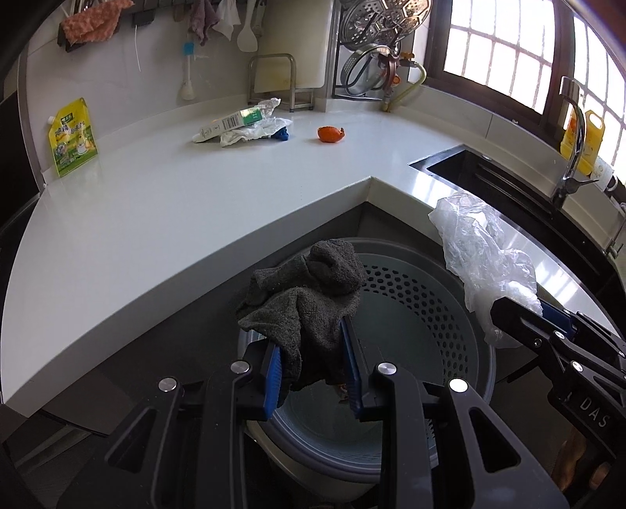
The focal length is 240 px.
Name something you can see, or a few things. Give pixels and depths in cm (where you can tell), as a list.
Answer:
- dark grey cloth [309, 297]: 11.7 cm
- orange peel [330, 134]: 34.8 cm
- yellow-green pouch [72, 137]

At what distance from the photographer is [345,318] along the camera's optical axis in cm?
11.6

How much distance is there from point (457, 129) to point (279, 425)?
856mm

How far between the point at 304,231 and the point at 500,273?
183 millimetres

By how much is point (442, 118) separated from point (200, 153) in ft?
2.416

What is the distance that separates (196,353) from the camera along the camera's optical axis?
213 millimetres

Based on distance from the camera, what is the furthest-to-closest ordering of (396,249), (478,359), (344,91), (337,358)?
(344,91) > (396,249) > (478,359) > (337,358)

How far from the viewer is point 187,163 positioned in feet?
0.932

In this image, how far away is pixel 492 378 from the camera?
0.561 ft

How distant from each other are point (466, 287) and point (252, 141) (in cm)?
36.2

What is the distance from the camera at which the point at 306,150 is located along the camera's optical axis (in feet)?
1.073

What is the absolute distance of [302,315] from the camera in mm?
112

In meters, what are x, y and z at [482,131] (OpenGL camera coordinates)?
(0.533, 0.410, -0.531)

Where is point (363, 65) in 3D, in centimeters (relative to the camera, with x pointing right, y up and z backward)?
(12.4, 48.8, -44.1)

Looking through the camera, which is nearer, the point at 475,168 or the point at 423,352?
the point at 423,352

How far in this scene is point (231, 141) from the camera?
0.318m

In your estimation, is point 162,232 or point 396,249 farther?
point 396,249

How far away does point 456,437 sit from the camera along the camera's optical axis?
4.6cm
